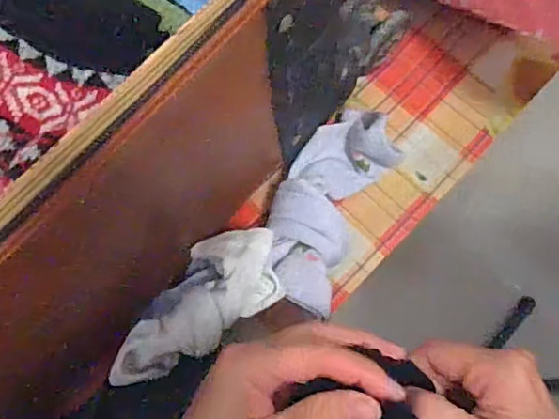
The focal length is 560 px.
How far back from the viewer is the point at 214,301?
0.344m

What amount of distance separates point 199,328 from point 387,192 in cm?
18.5

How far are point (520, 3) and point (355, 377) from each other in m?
0.246

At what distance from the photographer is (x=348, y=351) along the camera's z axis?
0.857ft

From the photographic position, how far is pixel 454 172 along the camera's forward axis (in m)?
0.438

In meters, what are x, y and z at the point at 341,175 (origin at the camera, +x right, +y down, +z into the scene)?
(0.046, -0.025, 0.413)

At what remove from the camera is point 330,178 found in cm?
41.0

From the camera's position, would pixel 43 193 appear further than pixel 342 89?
No

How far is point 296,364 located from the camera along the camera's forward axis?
0.855 feet

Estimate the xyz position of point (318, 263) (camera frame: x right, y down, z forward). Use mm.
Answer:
(26, 36, 375)

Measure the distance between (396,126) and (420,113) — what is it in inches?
0.88

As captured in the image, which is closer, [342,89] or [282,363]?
[282,363]

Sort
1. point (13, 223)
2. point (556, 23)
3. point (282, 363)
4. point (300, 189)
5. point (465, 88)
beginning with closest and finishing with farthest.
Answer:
1. point (13, 223)
2. point (282, 363)
3. point (556, 23)
4. point (300, 189)
5. point (465, 88)

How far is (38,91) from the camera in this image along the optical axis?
0.283 metres

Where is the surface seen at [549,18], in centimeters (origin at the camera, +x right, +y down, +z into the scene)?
(15.8, -11.2, 32.6)

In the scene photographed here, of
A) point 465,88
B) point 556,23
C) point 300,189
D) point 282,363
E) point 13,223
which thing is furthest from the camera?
point 465,88

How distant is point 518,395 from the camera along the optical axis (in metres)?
0.256

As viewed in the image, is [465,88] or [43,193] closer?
[43,193]

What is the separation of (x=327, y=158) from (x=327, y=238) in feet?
0.216

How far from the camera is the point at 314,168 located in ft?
1.335

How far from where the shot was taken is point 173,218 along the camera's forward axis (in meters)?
0.355

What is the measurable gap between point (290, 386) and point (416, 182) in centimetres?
23.1

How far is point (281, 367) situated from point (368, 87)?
10.95 inches
